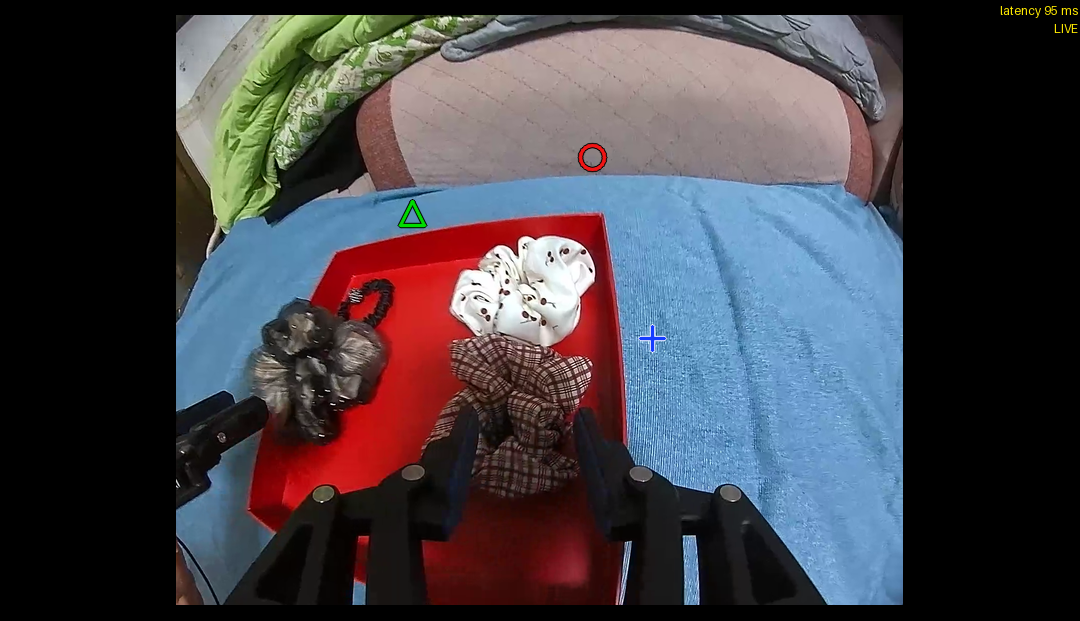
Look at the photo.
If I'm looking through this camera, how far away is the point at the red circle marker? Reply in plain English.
Its depth is about 323 millimetres.
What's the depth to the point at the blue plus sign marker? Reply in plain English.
Somewhere near 181 millimetres.
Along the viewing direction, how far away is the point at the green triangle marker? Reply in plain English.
It's about 327 millimetres away.
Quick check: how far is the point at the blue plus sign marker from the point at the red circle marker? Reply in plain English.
Around 240 millimetres, point to point.
